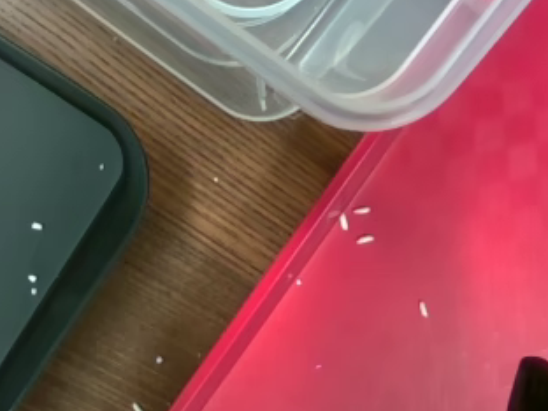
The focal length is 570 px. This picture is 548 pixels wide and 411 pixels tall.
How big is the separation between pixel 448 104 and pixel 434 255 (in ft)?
0.188

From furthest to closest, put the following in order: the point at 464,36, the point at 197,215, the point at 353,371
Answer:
the point at 353,371, the point at 197,215, the point at 464,36

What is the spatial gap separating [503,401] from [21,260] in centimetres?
19.8

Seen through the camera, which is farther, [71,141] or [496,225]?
[496,225]

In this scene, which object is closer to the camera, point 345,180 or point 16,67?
point 16,67

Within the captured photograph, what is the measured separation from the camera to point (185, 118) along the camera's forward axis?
0.654ft

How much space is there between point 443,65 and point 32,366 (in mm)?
177

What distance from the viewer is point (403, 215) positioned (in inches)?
8.56

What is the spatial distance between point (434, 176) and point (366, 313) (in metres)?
0.058

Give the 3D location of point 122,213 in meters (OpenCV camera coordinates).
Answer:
(-0.054, 0.003, 0.200)

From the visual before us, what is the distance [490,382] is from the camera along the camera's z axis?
0.239 meters

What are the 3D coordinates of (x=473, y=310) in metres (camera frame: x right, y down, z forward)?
(0.078, 0.041, 0.231)

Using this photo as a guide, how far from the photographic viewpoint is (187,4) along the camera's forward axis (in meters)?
0.093

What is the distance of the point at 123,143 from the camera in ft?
0.642

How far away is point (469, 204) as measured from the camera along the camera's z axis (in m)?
0.221

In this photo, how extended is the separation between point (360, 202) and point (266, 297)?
0.049 metres

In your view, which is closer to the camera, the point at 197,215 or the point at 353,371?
the point at 197,215

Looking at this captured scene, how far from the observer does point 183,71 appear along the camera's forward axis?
0.637ft

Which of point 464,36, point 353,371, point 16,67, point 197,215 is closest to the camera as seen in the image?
point 464,36

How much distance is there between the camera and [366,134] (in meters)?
0.208

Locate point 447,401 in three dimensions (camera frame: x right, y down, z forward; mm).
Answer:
(70, 79, 238)

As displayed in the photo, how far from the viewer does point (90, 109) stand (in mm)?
191

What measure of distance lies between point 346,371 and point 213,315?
0.057m
